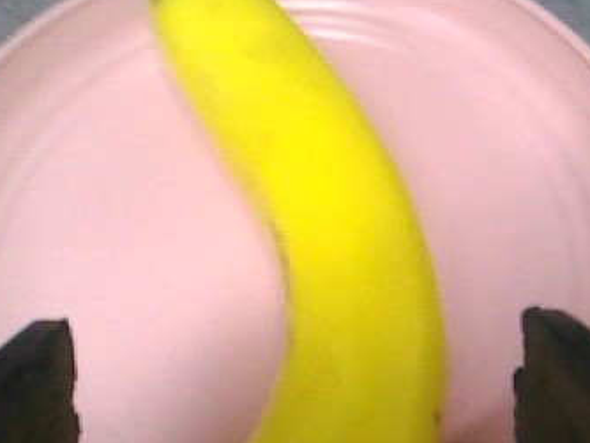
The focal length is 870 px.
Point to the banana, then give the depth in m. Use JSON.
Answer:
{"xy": [334, 293], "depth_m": 0.184}

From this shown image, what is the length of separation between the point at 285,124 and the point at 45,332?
4.28 inches

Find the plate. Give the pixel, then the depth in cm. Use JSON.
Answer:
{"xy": [62, 225], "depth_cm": 24.6}

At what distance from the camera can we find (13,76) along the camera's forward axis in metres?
0.25

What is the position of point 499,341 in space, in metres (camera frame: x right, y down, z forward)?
(0.052, 0.030, 0.224)

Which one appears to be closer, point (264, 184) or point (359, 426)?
point (359, 426)

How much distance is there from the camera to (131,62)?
0.874ft

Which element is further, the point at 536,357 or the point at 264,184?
the point at 264,184

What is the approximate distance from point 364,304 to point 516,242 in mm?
71

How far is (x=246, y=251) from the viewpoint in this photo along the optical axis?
0.24 meters

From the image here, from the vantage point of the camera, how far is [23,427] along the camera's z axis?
0.10 m

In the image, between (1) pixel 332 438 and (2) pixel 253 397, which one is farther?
(2) pixel 253 397

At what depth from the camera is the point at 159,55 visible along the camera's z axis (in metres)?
0.27

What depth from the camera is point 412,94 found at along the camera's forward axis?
0.26m

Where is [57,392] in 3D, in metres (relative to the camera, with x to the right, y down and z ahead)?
(-0.029, 0.021, 0.107)

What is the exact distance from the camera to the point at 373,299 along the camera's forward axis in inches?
7.17

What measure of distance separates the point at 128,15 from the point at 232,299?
0.10 meters

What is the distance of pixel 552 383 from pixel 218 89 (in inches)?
5.36

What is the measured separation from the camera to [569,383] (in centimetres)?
10.0
